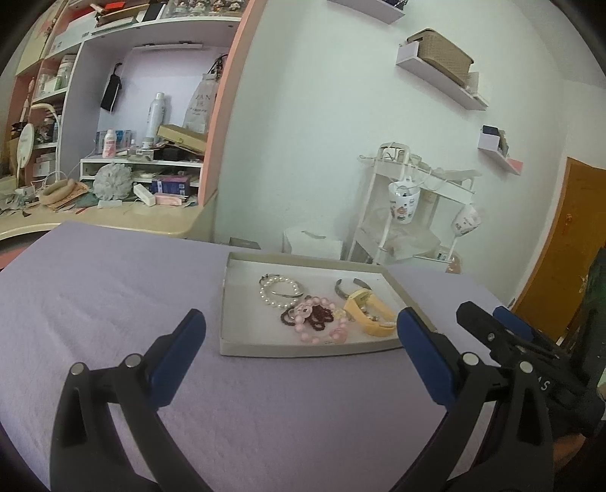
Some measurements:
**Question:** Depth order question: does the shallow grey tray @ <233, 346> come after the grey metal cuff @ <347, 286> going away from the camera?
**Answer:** no

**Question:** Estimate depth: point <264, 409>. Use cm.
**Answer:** 16.8

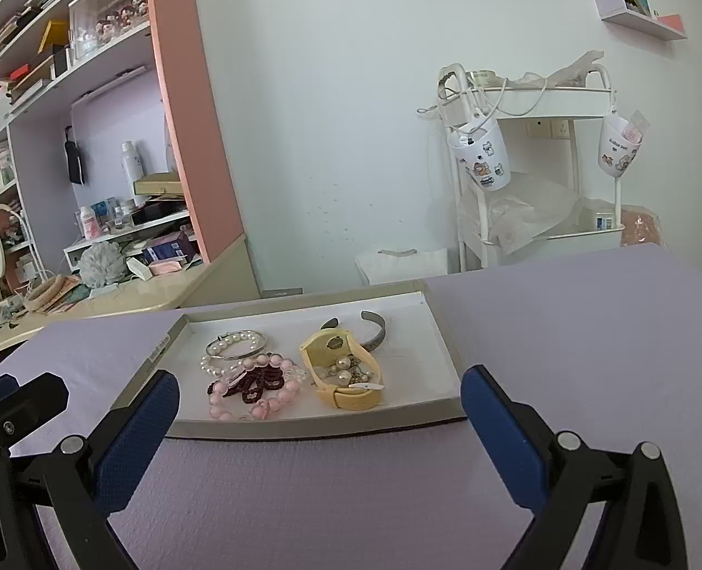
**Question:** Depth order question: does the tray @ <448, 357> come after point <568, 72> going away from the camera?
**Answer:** no

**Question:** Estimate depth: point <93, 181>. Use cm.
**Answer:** 81.1

